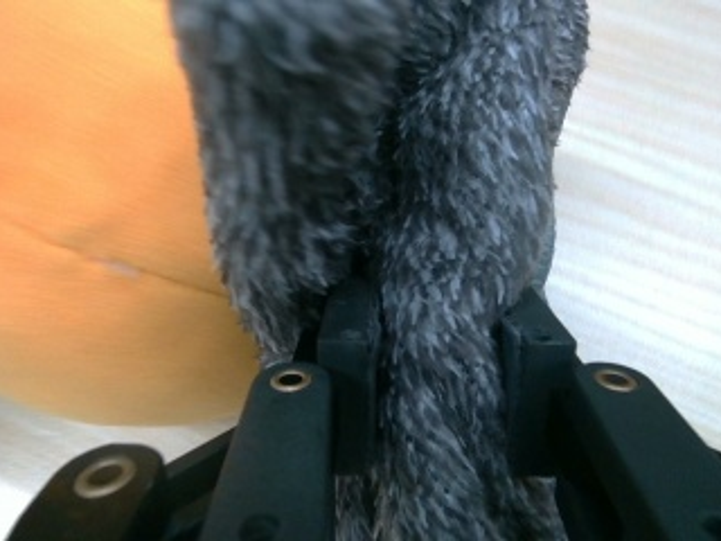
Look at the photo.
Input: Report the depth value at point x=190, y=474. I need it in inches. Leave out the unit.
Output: 2.5
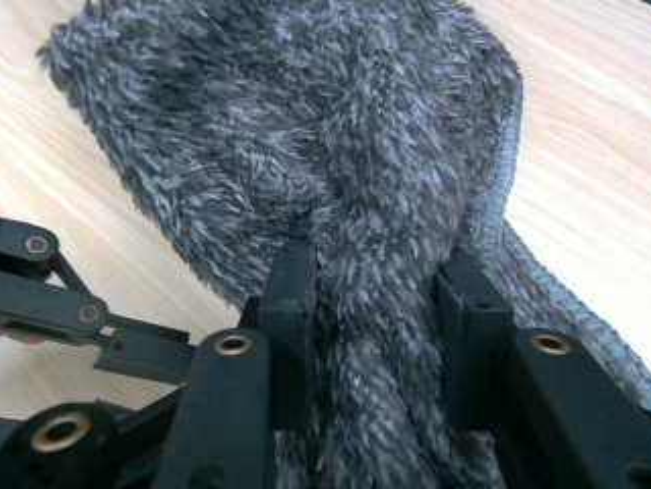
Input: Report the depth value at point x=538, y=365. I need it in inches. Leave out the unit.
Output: 2.4
